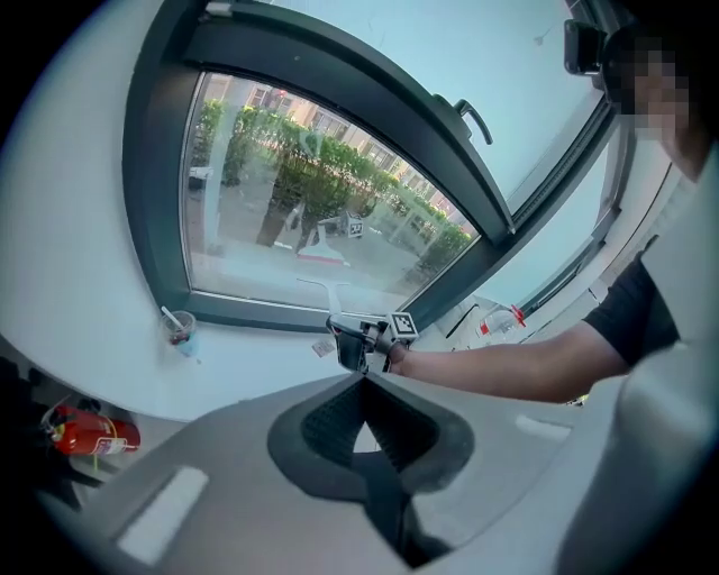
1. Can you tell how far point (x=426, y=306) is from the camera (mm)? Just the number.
729
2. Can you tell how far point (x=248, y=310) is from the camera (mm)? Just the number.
492
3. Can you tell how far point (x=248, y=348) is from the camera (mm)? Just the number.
456
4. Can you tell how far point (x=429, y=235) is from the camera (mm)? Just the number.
545
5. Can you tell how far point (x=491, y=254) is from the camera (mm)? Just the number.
523
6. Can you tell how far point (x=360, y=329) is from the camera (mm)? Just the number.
345
